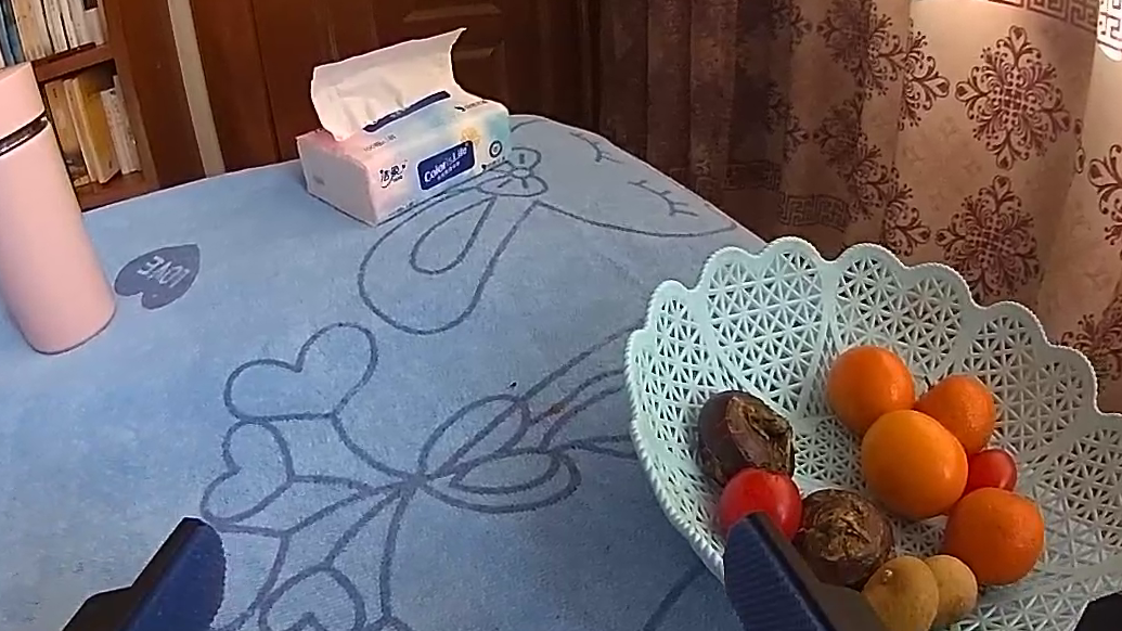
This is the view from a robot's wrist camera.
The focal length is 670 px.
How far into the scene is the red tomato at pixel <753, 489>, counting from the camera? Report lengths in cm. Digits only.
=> 18.8
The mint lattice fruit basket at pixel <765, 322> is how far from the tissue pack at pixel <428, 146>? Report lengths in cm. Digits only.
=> 24.7
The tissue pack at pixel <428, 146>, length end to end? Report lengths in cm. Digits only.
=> 14.8
